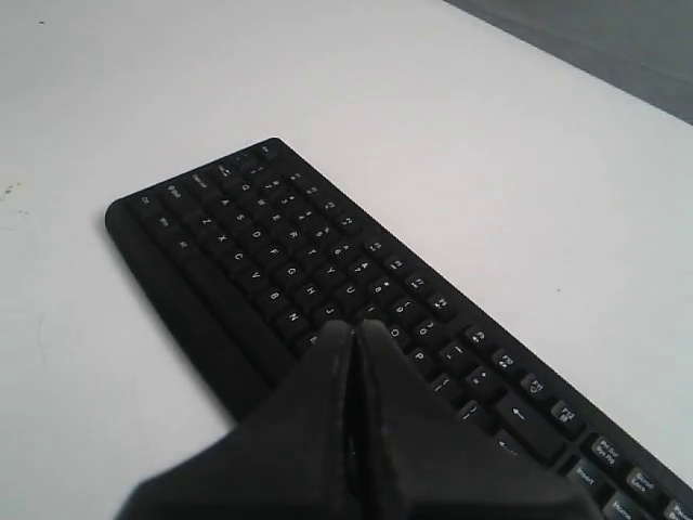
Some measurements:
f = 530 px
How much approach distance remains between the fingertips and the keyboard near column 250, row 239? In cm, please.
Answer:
About 21.2 cm.
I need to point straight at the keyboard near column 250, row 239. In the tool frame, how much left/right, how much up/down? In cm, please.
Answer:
5.9 cm left, 4.3 cm down.
